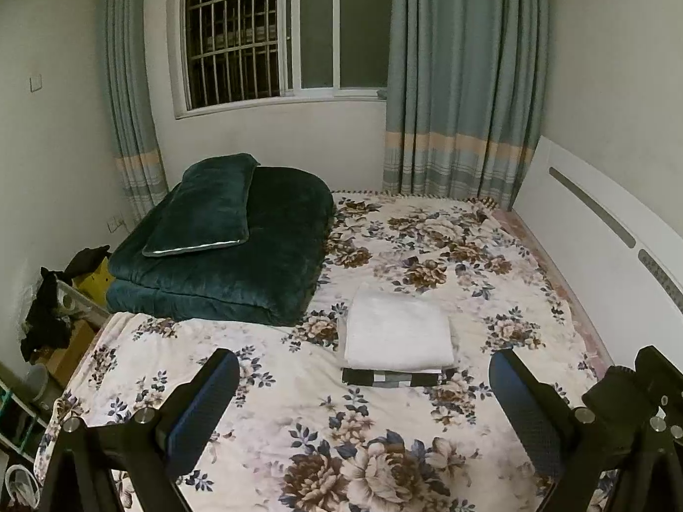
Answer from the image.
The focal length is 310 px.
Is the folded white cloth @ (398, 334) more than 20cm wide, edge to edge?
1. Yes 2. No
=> 1. Yes
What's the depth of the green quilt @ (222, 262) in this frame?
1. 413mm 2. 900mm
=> 2. 900mm
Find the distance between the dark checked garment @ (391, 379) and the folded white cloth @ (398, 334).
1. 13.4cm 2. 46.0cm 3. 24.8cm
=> 1. 13.4cm
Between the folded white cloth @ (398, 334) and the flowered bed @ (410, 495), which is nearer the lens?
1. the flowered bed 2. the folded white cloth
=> 1. the flowered bed
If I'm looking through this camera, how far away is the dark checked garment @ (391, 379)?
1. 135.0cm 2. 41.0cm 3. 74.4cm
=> 3. 74.4cm
